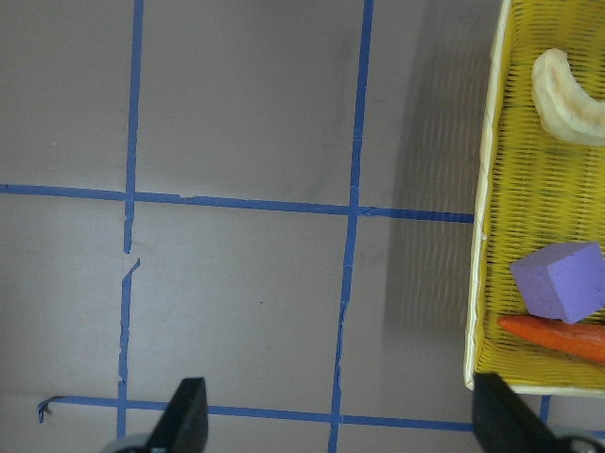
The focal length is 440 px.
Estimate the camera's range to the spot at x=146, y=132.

roughly 47.1 cm

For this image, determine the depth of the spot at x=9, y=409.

roughly 49.9 cm

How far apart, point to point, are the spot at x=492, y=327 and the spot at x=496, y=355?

roughly 3.0 cm

